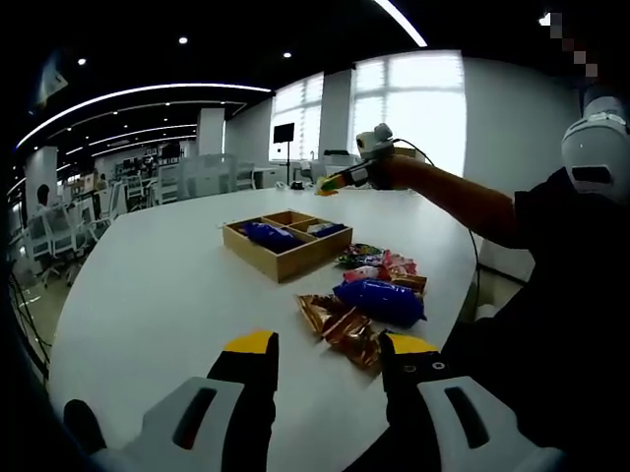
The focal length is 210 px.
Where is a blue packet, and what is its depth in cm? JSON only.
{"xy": [386, 302], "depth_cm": 22.8}
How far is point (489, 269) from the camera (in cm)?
185.2
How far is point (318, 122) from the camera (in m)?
3.230
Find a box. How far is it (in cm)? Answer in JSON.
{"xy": [283, 265], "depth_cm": 30.8}
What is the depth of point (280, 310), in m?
0.251
